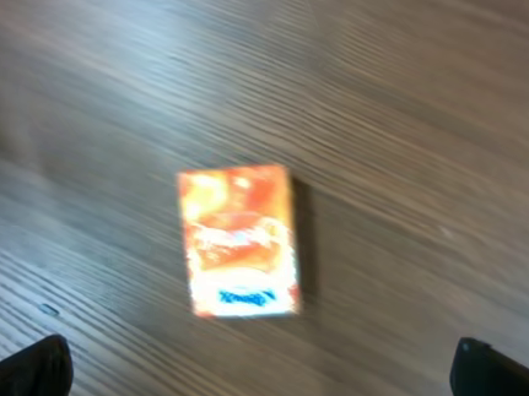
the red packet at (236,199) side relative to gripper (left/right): Left
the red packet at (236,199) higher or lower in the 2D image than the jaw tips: Higher
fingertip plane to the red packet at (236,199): 10.0cm
